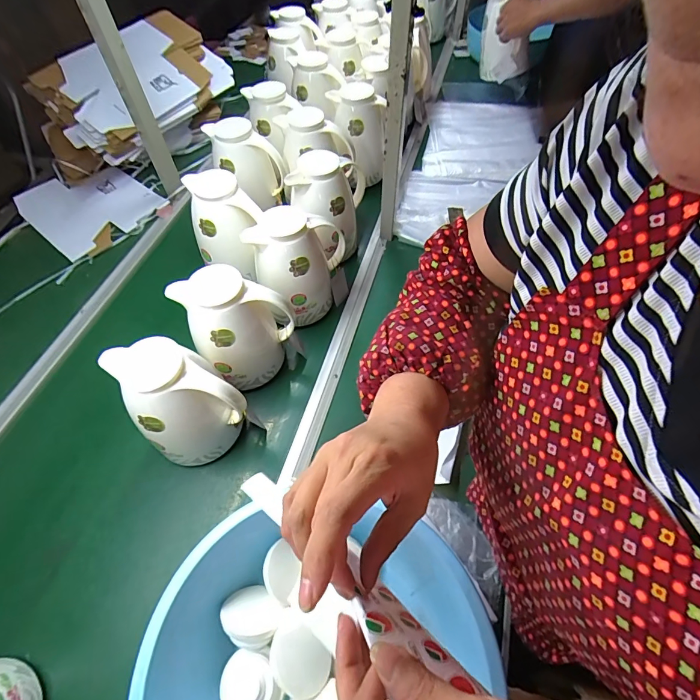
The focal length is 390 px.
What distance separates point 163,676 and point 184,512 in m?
0.239

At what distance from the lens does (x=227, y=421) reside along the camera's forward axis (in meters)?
0.649

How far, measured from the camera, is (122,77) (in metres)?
0.927

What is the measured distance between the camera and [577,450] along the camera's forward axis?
26.2cm

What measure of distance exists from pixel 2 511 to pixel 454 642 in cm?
79.1

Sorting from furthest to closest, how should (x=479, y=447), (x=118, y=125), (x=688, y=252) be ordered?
1. (x=118, y=125)
2. (x=479, y=447)
3. (x=688, y=252)

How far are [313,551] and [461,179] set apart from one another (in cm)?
131.4

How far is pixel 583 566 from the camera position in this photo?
25.3 cm

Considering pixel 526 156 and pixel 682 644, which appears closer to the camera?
pixel 682 644

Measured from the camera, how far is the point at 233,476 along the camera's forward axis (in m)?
0.682

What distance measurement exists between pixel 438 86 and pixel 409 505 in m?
1.943

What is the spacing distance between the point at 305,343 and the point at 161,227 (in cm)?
68.8

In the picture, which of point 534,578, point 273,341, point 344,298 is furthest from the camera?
point 344,298

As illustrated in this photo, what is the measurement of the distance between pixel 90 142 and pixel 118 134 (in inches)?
9.15

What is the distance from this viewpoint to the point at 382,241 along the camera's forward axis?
1.057m

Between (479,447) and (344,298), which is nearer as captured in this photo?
(479,447)

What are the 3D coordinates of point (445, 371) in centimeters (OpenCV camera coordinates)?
(7.9, 1.8, 32.5)

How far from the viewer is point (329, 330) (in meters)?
0.893

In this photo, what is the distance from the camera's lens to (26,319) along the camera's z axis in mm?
944

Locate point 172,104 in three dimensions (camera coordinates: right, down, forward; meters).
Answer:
(-0.844, -1.167, 1.857)

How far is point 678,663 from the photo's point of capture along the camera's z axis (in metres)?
0.209

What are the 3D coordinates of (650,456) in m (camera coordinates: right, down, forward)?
(0.168, 0.059, 0.219)

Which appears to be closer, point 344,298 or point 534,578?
point 534,578
